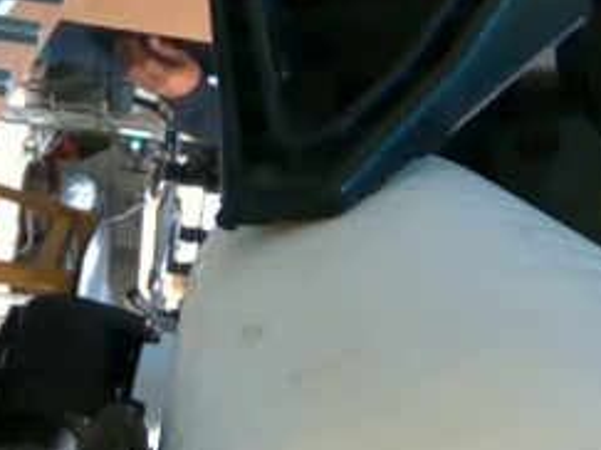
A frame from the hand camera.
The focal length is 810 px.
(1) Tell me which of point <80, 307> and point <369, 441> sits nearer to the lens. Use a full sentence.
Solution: Of point <369, 441> and point <80, 307>, the one nearer the lens is point <369, 441>.
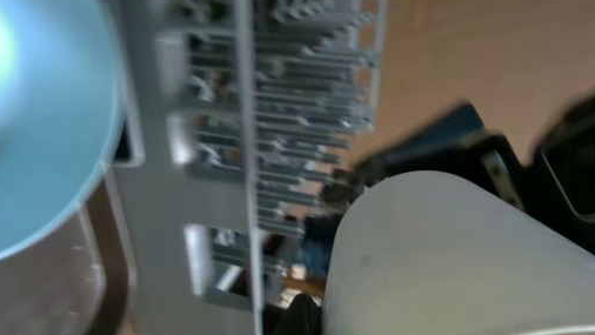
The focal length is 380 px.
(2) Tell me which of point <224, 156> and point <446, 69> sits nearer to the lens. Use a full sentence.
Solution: Of point <446, 69> and point <224, 156>, the one nearer the lens is point <224, 156>.
